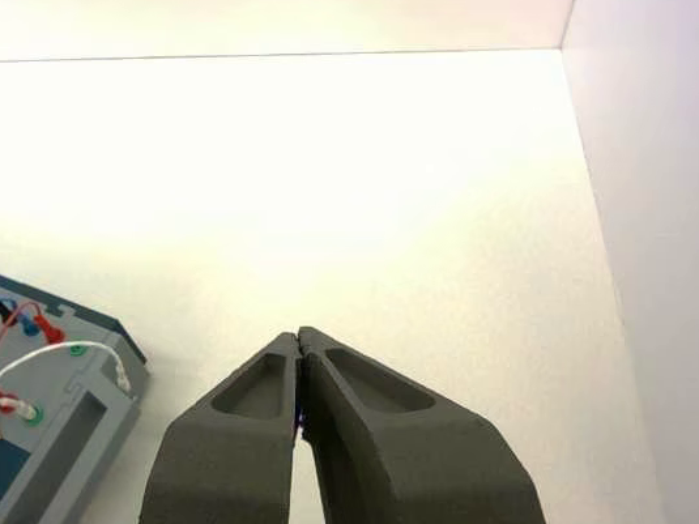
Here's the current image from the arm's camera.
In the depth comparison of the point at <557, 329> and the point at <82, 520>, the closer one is the point at <82, 520>.
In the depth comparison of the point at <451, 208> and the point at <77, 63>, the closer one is the point at <451, 208>.
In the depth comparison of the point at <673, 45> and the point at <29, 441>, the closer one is the point at <29, 441>.
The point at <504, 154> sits 62.0 centimeters from the camera.
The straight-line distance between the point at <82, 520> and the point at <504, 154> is 52.9 centimeters.
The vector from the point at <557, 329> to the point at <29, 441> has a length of 42.2 centimeters.
